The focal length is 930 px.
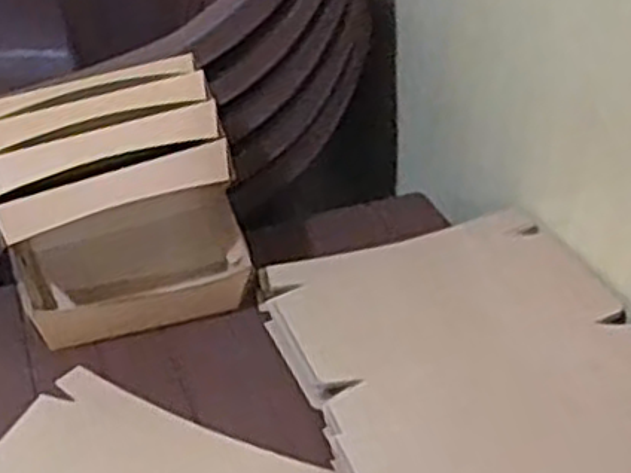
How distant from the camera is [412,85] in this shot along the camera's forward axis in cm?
99.3

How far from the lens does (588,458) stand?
645mm

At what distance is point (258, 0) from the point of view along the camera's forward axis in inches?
30.94

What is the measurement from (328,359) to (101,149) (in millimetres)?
235

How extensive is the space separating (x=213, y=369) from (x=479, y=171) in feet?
1.10

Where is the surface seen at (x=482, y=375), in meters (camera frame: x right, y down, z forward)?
(0.111, 0.097, 0.700)

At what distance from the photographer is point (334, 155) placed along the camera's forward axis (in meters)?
1.07

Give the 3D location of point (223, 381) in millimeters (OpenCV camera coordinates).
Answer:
(-74, 112, 726)

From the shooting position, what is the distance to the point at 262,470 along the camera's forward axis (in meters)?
0.66

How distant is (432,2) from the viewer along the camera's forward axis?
3.020 feet

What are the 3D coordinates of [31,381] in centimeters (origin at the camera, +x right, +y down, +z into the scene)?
(-22.4, 11.5, 71.0)

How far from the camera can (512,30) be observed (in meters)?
0.82

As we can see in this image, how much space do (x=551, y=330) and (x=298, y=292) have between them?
0.19 metres

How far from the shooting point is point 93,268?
79.2 cm

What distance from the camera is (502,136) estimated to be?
0.87 meters
